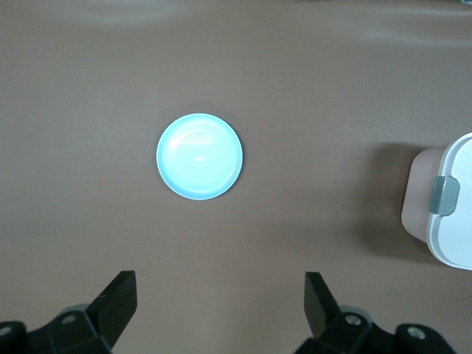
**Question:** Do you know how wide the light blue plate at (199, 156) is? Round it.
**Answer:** roughly 18 centimeters

